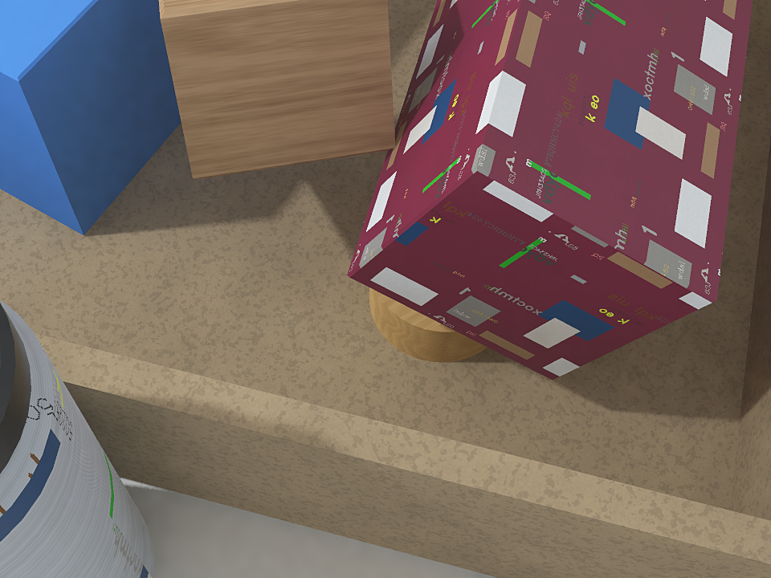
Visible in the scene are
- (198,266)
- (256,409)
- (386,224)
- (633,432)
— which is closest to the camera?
(256,409)

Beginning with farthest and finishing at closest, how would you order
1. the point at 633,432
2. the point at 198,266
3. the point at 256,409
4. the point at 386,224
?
1. the point at 198,266
2. the point at 633,432
3. the point at 386,224
4. the point at 256,409

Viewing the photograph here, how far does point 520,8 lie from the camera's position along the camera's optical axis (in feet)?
0.923

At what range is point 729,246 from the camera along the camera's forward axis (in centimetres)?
38.5

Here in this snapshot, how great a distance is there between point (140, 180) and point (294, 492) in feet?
0.472

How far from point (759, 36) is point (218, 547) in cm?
28.9

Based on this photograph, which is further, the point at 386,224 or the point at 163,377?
the point at 386,224

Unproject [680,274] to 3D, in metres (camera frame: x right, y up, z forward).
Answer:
(0.075, 0.004, 0.274)

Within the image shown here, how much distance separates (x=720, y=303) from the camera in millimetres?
374

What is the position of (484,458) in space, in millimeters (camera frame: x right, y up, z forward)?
(25, -42, 269)

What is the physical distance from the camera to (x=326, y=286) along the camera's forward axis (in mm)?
373

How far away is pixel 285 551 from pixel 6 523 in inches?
5.44

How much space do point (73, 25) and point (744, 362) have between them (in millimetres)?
241

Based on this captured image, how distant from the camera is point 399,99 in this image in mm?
413

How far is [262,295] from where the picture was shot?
14.61 inches

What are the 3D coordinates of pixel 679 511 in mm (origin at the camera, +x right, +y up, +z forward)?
(72, -54, 264)

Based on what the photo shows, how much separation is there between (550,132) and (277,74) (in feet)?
0.275

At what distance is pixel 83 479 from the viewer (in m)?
0.239

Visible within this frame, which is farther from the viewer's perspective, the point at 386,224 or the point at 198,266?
the point at 198,266

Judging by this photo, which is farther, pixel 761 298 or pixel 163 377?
pixel 761 298

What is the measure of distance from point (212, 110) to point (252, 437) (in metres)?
0.097

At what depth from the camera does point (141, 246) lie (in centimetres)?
37.9

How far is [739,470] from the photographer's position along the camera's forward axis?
338mm
